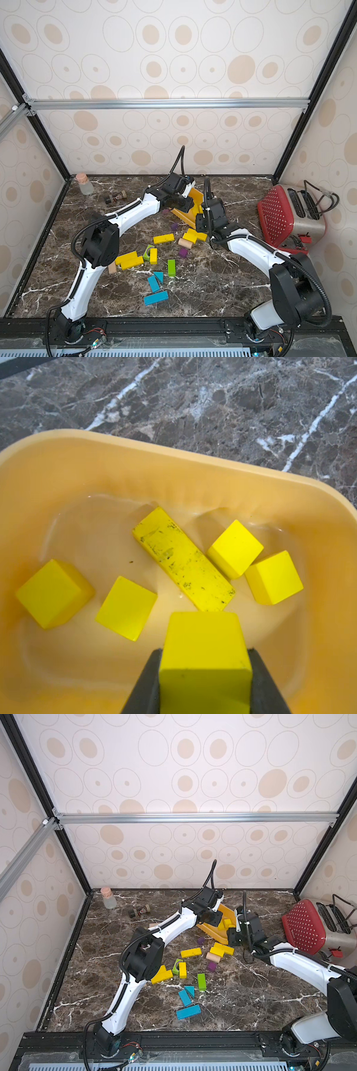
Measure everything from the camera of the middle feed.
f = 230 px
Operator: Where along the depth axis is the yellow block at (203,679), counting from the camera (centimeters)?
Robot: 7.4 centimetres
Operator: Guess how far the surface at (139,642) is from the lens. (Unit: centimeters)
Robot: 18.1 centimetres
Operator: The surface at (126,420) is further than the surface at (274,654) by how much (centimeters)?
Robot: 4.3 centimetres
